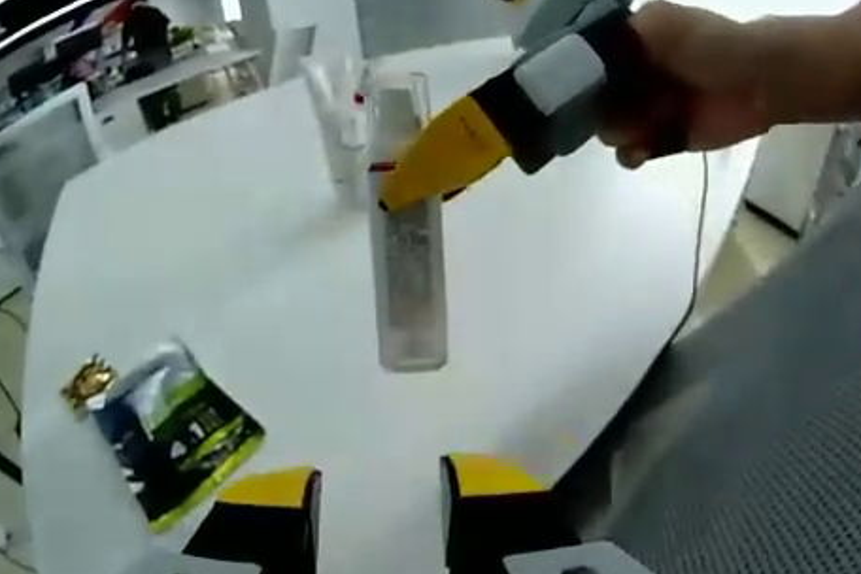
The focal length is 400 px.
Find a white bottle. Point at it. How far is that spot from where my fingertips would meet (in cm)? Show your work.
Where the fingertips would meet: pixel (374, 432), depth ≈ 12.4 cm
White bottle: pixel (406, 238), depth ≈ 14.5 cm
Forward = object depth - fingertip depth = 14.5 - 12.4 = 2.1 cm
Right of the fingertips ≈ 1.1 cm
Down from the fingertips ≈ -6.5 cm
Distance = √(forward² + right² + down²) = √(2.1² + 1.1² + (-6.5)²) = 6.9 cm
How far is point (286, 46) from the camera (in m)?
1.60
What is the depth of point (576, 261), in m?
0.36
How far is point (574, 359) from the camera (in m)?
0.28
